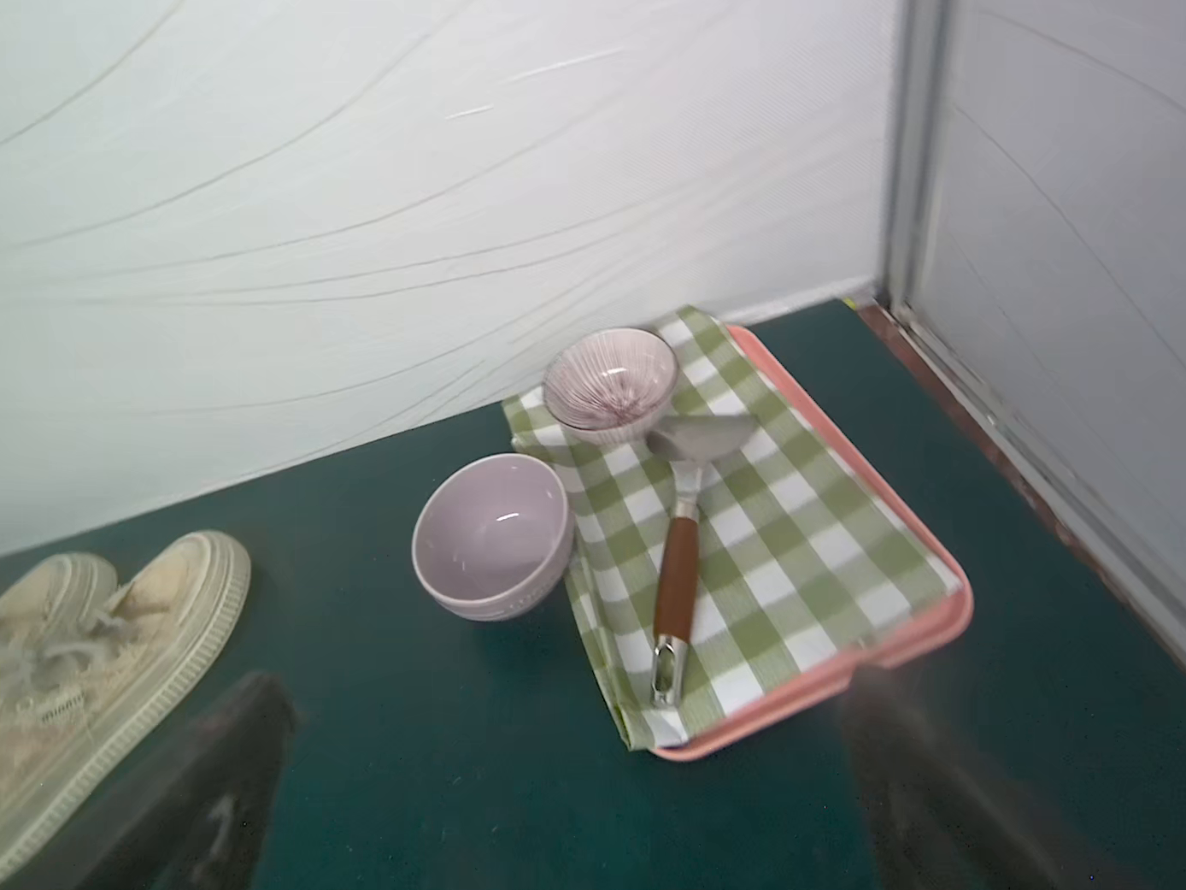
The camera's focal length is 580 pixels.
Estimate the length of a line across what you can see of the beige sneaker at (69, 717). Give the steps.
Actual size ~ 10.0 cm
Edge pixels: (27, 669), (113, 767)
Apparent size = sqrt((113 - 27)**2 + (767 - 669)**2) = 130 px
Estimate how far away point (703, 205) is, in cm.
50.9
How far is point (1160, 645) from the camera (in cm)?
31.8
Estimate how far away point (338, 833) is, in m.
0.358
